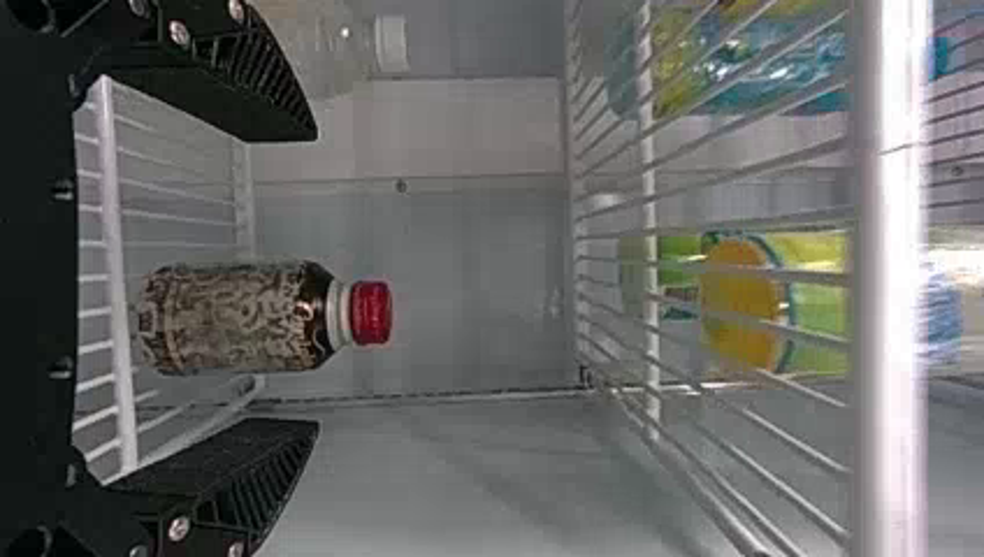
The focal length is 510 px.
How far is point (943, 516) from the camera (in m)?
0.22
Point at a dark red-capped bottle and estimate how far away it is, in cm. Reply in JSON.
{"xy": [233, 319], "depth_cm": 26.5}
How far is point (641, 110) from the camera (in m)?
0.27
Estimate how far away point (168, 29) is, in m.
0.12
